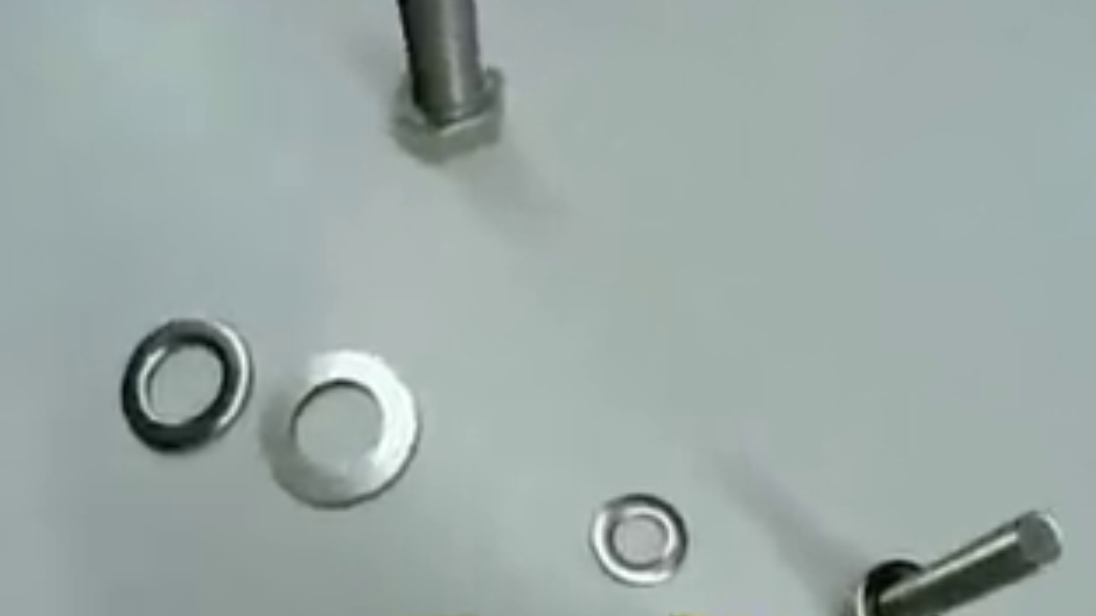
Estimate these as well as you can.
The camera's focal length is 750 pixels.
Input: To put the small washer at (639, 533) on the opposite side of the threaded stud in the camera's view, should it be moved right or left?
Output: left
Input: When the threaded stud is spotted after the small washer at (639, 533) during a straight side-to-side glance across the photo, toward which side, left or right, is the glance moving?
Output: left
